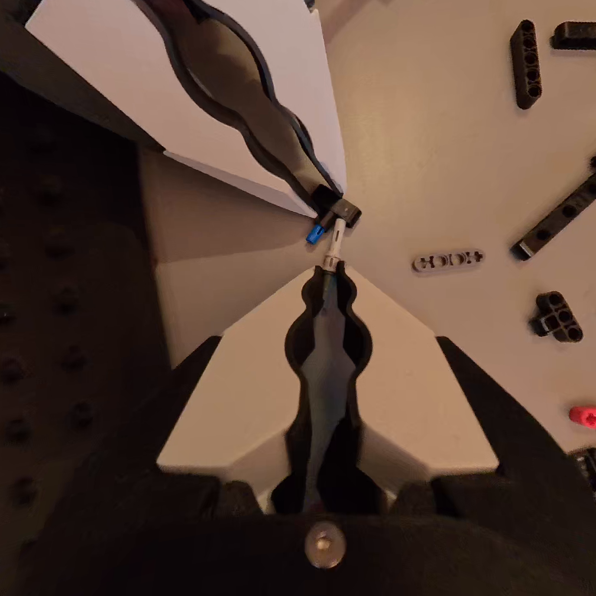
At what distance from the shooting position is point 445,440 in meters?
0.065

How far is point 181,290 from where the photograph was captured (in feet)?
0.525

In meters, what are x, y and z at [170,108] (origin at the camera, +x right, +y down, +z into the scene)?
(-0.038, -0.058, 0.113)

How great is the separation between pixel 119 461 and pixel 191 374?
0.076ft

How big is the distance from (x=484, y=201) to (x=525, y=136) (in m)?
0.038

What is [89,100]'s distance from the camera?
10.8 centimetres

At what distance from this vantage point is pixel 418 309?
15.1cm

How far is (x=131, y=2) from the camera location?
9.6cm

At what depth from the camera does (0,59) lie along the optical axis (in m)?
0.099

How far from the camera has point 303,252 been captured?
0.518ft

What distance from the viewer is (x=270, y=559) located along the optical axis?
0.157 ft

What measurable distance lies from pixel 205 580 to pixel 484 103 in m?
0.200

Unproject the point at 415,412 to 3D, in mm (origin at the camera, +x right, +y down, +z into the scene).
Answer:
(25, 24, 71)

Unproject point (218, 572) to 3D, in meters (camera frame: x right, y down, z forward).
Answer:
(-0.010, 0.037, 0.047)

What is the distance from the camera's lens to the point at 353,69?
0.167m
